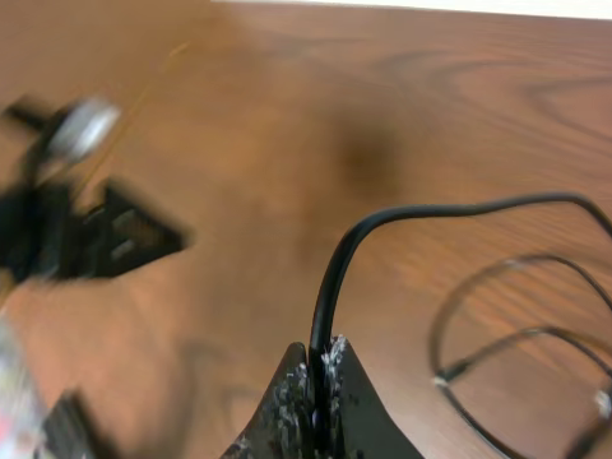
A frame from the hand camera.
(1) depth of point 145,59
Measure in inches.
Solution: 32.8 inches.
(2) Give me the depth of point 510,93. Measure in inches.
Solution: 17.9 inches.
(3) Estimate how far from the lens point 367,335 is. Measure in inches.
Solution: 16.8 inches.
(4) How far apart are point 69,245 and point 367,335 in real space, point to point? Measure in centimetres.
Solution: 28.9 centimetres.
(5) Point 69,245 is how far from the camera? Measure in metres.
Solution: 0.255 metres.
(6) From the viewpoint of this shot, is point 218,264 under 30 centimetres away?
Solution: No.
